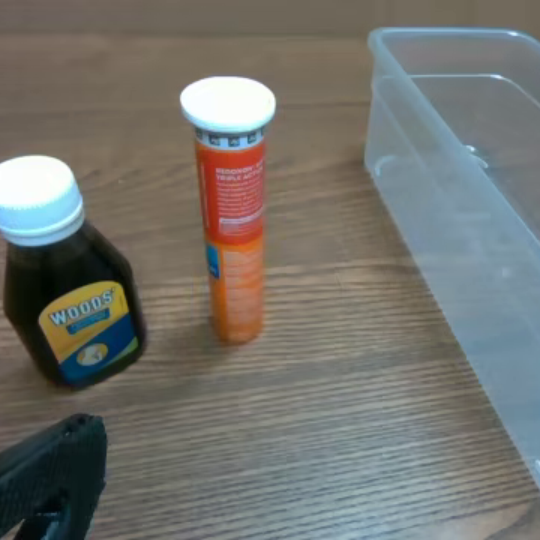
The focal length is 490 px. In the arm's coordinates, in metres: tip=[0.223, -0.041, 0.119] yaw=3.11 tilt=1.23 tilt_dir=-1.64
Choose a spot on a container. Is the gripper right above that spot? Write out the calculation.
Container: at (489, 215)
Going straight down, the gripper lands: below the picture
Offset right in the picture ≈ 0.079 m
Offset up in the picture ≈ 0.138 m
Picture right, in the arm's axes = (cos(yaw), sin(yaw)) = (cos(3.11), sin(3.11)) = (-1.000, 0.032)
Picture up, in the arm's axes = (-sin(yaw), cos(yaw)) = (-0.032, -1.000)
Move = offset right × picture right + offset up × picture up = 0.079 × (-1.000, 0.032) + 0.138 × (-0.032, -1.000) = (-0.083, -0.135) m
Goal = tip + move = (0.223, -0.041) + (-0.083, -0.135) = (0.140, -0.176) m
Length of the move = √((-0.083)² + (-0.135)²) = 0.158 m
Lined up (within 0.02 m)? 0.158 ≥ 0.02, so no
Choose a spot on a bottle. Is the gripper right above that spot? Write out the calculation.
Bottle: at (72, 306)
Going straight down, the gripper lands: below the picture
Offset right in the picture ≈ -0.100 m
Offset up in the picture ≈ 0.086 m
Picture right, in the arm's axes = (cos(yaw), sin(yaw)) = (cos(3.11), sin(3.11)) = (-1.000, 0.032)
Picture up, in the arm's axes = (-sin(yaw), cos(yaw)) = (-0.032, -1.000)
Move = offset right × picture right + offset up × picture up = -0.100 × (-1.000, 0.032) + 0.086 × (-0.032, -1.000) = (0.097, -0.089) m
Goal = tip + move = (0.223, -0.041) + (0.097, -0.089) = (0.320, -0.130) m
Length of the move = √(0.097² + (-0.089)²) = 0.132 m
Lined up (within 0.02 m)? 0.132 ≥ 0.02, so no
